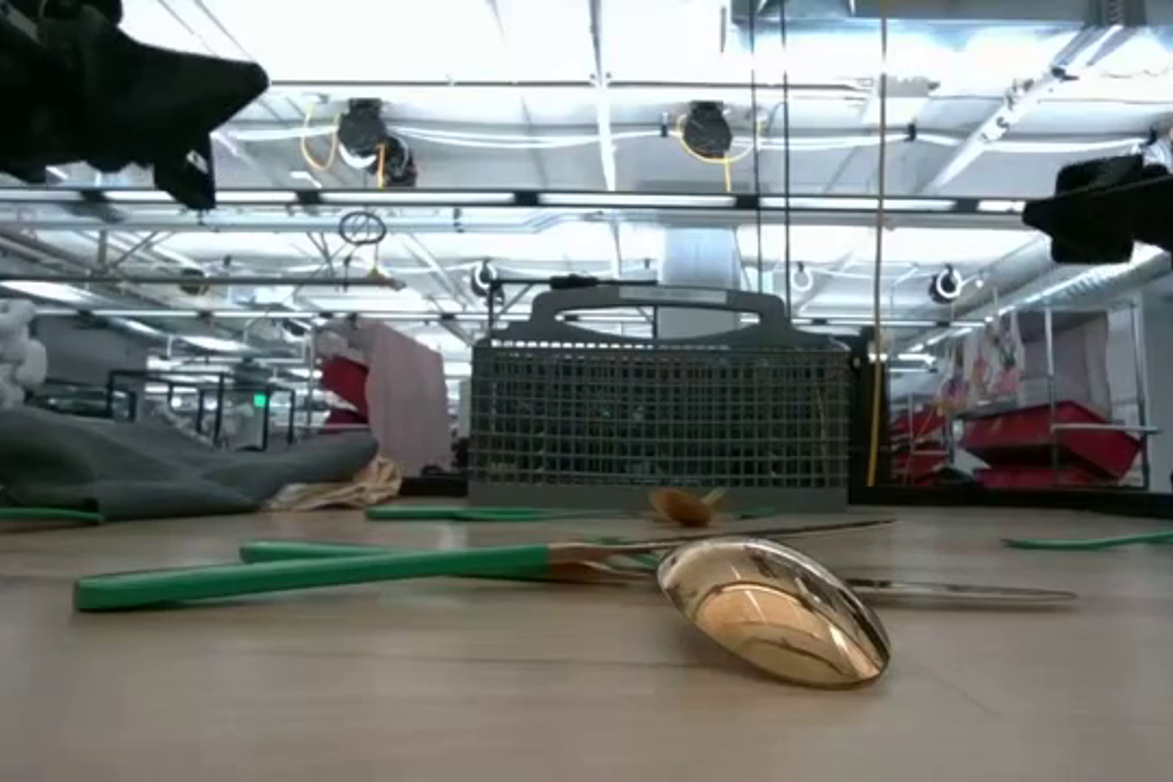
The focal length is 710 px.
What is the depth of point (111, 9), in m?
0.409
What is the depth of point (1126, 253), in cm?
38.3
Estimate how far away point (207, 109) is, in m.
0.385
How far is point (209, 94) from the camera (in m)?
0.372
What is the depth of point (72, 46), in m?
0.346
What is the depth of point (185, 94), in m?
0.367
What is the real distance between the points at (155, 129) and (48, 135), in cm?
4.7
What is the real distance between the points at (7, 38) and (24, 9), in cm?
5.9
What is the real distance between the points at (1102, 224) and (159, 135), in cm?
48.3
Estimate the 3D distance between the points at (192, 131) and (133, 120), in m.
0.031
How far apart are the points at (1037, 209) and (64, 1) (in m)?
0.524
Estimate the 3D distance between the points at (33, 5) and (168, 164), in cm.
9.0
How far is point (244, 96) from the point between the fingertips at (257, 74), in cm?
1.4
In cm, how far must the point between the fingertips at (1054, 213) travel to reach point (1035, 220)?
1.7
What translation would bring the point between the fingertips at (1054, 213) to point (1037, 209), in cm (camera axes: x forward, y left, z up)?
1.6, -0.1, 0.6
